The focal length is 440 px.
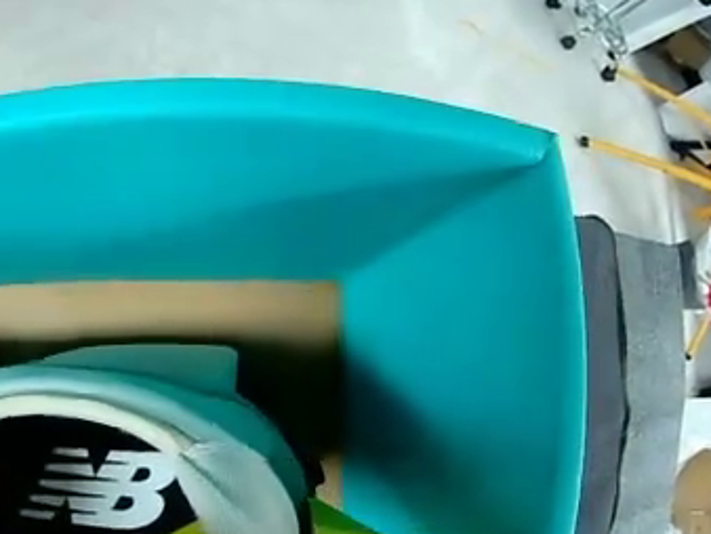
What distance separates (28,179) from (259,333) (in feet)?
0.43

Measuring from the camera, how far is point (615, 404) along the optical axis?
26.2 centimetres

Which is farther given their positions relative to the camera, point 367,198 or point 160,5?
point 160,5

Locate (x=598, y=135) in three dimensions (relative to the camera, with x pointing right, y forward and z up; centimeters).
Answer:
(94.0, 146.6, 52.9)

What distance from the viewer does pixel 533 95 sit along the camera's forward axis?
1.38 meters

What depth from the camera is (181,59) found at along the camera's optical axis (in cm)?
100.8

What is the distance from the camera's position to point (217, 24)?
3.482 feet

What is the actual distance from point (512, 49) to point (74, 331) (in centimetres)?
164.7

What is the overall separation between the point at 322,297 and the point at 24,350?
0.450 ft

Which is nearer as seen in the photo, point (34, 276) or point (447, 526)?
point (447, 526)

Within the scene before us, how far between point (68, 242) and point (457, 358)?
0.11 metres

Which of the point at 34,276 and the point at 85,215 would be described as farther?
the point at 34,276

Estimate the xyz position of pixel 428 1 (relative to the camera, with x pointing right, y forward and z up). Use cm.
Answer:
(28.5, 132.1, 92.3)

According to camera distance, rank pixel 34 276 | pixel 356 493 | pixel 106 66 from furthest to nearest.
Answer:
1. pixel 106 66
2. pixel 356 493
3. pixel 34 276

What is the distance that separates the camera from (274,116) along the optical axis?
6.2 centimetres

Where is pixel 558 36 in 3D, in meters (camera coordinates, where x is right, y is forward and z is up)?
(0.876, 1.536, 0.981)

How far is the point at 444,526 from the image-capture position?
0.346 feet

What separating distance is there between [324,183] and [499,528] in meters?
0.09

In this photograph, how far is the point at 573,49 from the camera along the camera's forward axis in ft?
5.09

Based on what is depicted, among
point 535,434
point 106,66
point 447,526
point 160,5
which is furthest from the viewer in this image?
point 160,5

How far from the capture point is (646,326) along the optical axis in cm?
28.6

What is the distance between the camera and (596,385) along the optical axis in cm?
25.7

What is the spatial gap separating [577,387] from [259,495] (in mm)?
65
